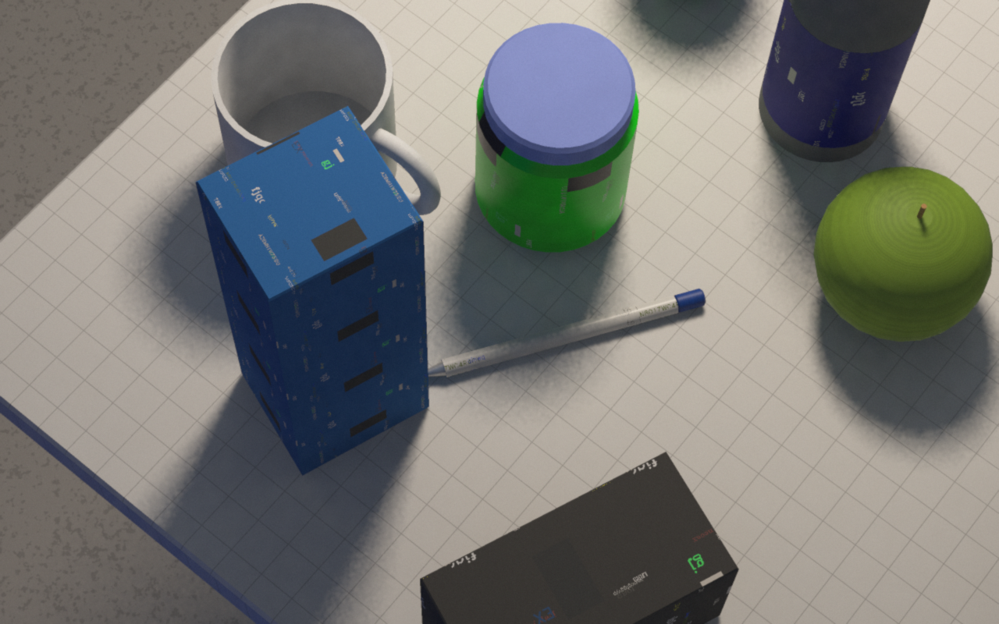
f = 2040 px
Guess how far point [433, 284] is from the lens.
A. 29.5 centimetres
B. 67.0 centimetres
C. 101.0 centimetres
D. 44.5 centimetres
C.
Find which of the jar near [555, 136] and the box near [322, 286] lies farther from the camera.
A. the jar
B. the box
A.
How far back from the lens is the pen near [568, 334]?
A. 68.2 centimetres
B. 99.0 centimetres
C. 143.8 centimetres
B.
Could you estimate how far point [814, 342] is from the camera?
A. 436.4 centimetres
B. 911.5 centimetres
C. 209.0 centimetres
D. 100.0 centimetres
D.
